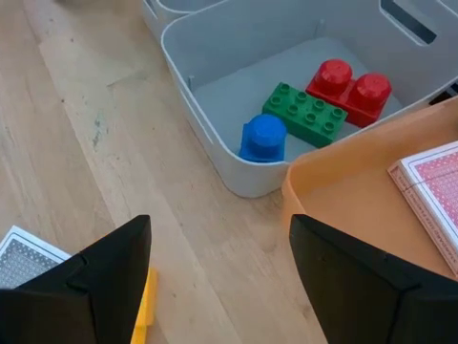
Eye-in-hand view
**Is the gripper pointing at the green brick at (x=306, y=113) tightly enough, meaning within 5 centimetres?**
No

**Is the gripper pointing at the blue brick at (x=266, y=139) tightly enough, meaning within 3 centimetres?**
No

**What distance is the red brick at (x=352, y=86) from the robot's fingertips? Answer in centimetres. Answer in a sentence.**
Measured at the fingertips, my distance to the red brick at (x=352, y=86) is 22.0 centimetres.

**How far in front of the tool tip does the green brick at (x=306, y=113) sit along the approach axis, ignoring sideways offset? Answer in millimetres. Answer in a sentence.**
The forward distance from the fingertips along the gripper's axis to the green brick at (x=306, y=113) is 163 millimetres.

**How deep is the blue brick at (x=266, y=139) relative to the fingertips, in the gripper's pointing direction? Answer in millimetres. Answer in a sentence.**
Measured along the approach axis, the fingertips are short of the blue brick at (x=266, y=139) by 108 millimetres.

